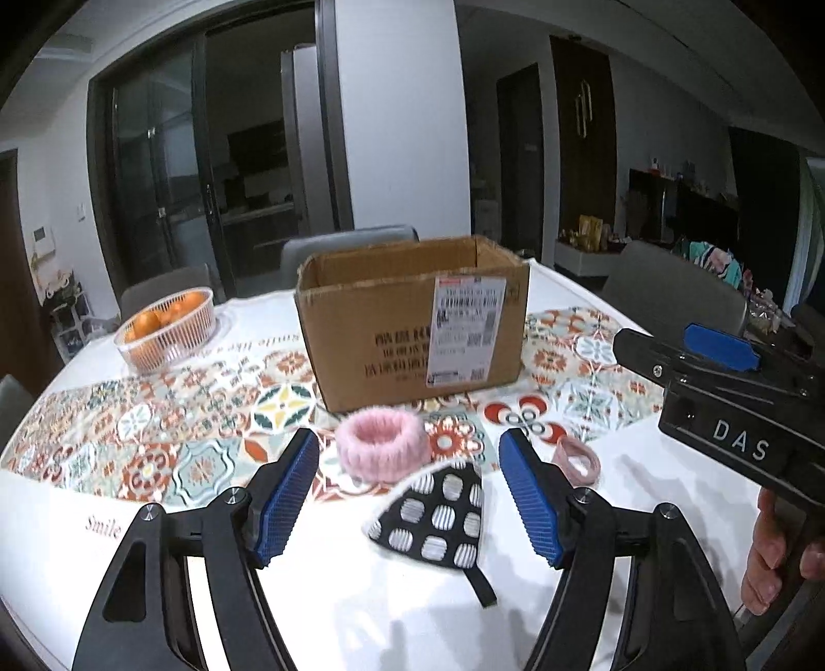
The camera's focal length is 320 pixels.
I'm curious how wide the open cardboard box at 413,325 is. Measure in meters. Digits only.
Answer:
0.230
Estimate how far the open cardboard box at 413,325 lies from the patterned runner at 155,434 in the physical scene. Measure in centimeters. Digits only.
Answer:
38.3
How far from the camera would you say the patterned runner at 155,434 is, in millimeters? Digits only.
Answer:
325
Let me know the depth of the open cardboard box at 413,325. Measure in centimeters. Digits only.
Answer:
30.5
